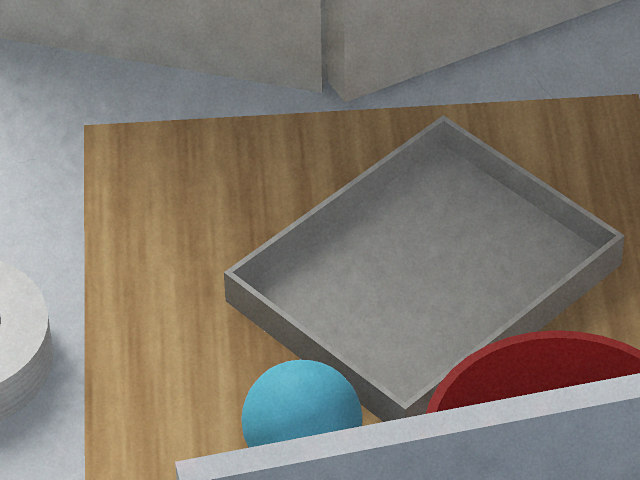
The tray at (422, 267) is at a depth of 34 inches.
Seen from the camera, of point (467, 364) and point (79, 147) the further one is point (79, 147).
The camera's distance to point (437, 248) comes out to 34 inches.
The ball at (298, 403) has a depth from the camera of 30 inches.
The tray at (422, 267) and the ball at (298, 403) are 4 inches apart.
A straight line from point (552, 263) to point (387, 199) would be 3 inches long.
The depth of point (387, 199) is 35 inches.
The camera is separated from point (423, 286) by 33 inches.
